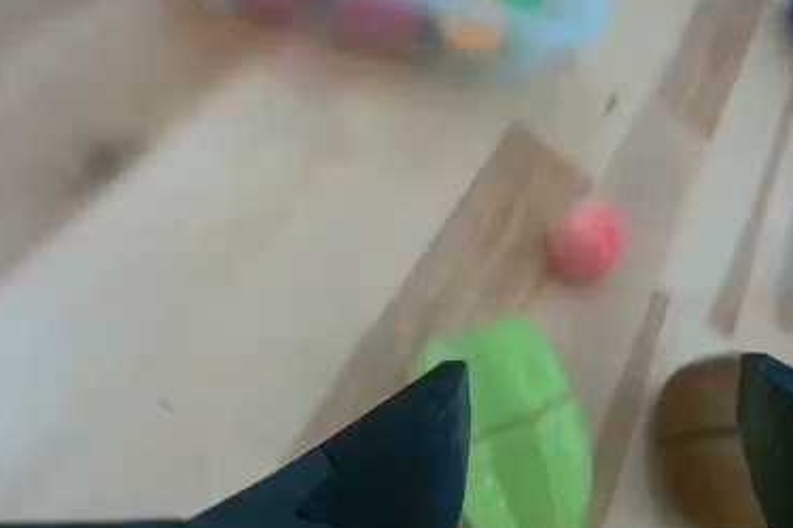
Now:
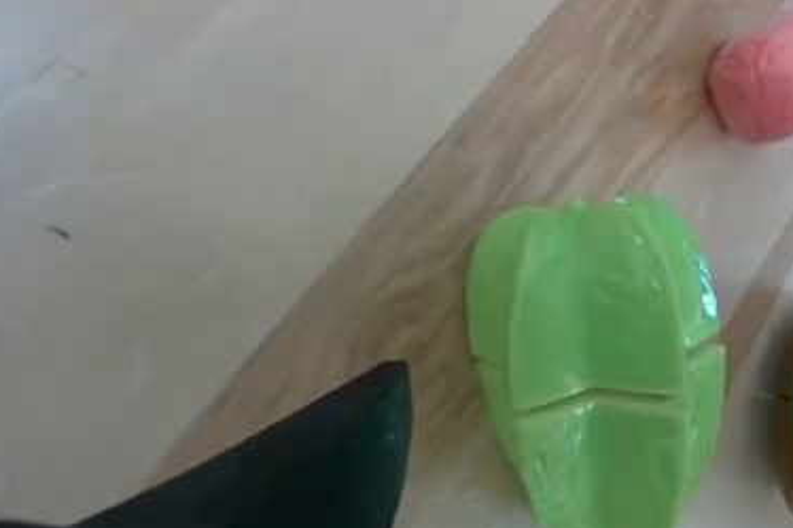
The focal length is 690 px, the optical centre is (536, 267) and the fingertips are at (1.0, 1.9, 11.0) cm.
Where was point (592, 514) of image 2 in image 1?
[510, 514]
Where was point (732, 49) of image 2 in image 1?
[554, 233]
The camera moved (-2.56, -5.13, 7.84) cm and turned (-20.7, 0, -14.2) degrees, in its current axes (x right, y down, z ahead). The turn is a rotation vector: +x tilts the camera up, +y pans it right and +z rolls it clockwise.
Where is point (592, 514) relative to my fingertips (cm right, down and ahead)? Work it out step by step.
In image 1: (510, 514)
Lens distortion: small
Without the rotation = (510, 514) rotated by (20.7, 0, 14.2) degrees = (485, 244)
Parallax in y = 244 - 514 = -270 px
Pixels from centre = 244 - 267 = -23 px
Depth = (focal length * move down - pixels from centre * move ahead) / parallax = (690 * (-5.13) - (-23) * 7.84) / (-270) = (-3539.7 - (-180.32)) / (-270) = -3359.38 / (-270) = 12.4 cm
Right of the camera = (x - centre x) * depth / focal length = (592 - 536) * 12.4 / 690 = 1.0 cm
Down from the camera = (y - centre y) * depth / focal length = (514 - 267) * 12.4 / 690 = 4.4 cm
From the fingertips = (right, down, depth) - fingertips = (1.0, 4.4, 12.4) - (1.0, 1.9, 11.0) = (0.0, 2.5, 1.4) cm
Between the fingers? no
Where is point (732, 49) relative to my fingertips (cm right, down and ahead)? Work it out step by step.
In image 1: (554, 233)
Lens distortion: small
Without the rotation = (554, 233) rotated by (20.7, 0, 14.2) degrees = (597, -24)
Parallax in x = 597 - 732 = -135 px
Pixels from centre = 597 - 536 = 61 px
Depth = (focal length * move right - pixels from centre * move ahead) / parallax = (690 * (-2.56) - 61 * 7.84) / (-135) = (-1766.4 - 478.24) / (-135) = -2244.64 / (-135) = 16.6 cm
Right of the camera = (x - centre x) * depth / focal length = (732 - 536) * 16.6 / 690 = 4.7 cm
Down from the camera = (y - centre y) * depth / focal length = (49 - 267) * 16.6 / 690 = -5.2 cm
From the fingertips = (right, down, depth) - fingertips = (4.7, -5.2, 16.6) - (1.0, 1.9, 11.0) = (3.7, -7.1, 5.6) cm
Between the fingers? no
